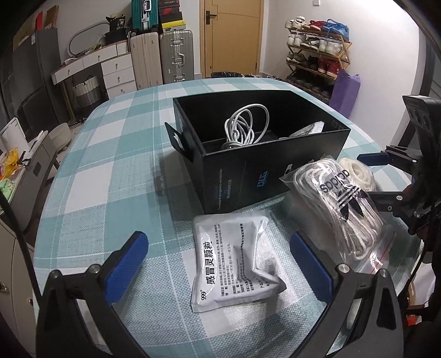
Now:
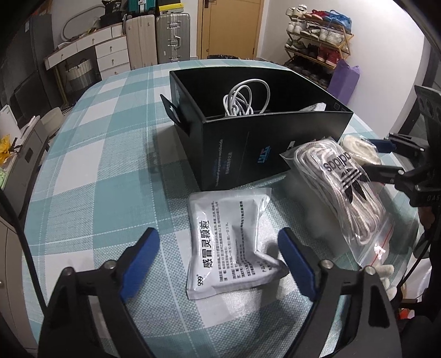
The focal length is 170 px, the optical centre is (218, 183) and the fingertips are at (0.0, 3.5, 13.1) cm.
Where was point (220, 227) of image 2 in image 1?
[222, 247]
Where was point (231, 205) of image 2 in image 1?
[233, 227]
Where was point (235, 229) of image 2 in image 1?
[236, 249]
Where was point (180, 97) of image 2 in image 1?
[183, 125]
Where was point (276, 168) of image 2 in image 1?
[276, 189]
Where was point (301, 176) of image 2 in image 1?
[301, 196]
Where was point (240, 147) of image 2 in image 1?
[239, 174]
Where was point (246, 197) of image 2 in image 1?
[246, 219]
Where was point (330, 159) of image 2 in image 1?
[328, 179]
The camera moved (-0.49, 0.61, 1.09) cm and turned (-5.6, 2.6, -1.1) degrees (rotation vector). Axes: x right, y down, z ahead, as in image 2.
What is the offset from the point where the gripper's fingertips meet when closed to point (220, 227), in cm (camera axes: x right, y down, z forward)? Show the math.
Match in image 1: (222, 247)
Lens distortion: small
Without the rotation = (222, 247) rotated by (5.6, -2.6, 1.1) degrees = (213, 229)
Parallax in x = 213 - 220 = -7 px, too small to triangulate
Depth ~ 12.1 cm
Right of the camera = (x - centre x) * depth / focal length = (220 - 218) * 12.1 / 170 = 0.1 cm
Down from the camera = (y - centre y) * depth / focal length = (227 - 183) * 12.1 / 170 = 3.1 cm
From the fingertips = (right, down, depth) - fingertips = (0.1, 3.1, 12.1) - (0.0, 3.5, 13.1) = (0.1, -0.4, -1.0) cm
Between the fingers? yes
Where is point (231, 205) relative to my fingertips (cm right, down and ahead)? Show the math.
Match in image 1: (233, 227)
Lens distortion: small
Without the rotation = (233, 227) rotated by (5.6, -2.6, 1.1) degrees = (224, 210)
Parallax in x = 224 - 231 = -7 px, too small to triangulate
Depth ~ 12.7 cm
Right of the camera = (x - centre x) * depth / focal length = (231 - 218) * 12.7 / 170 = 1.0 cm
Down from the camera = (y - centre y) * depth / focal length = (205 - 183) * 12.7 / 170 = 1.6 cm
From the fingertips = (right, down, depth) - fingertips = (1.0, 1.6, 12.7) - (0.0, 3.5, 13.1) = (1.0, -1.9, -0.4) cm
Between the fingers? no
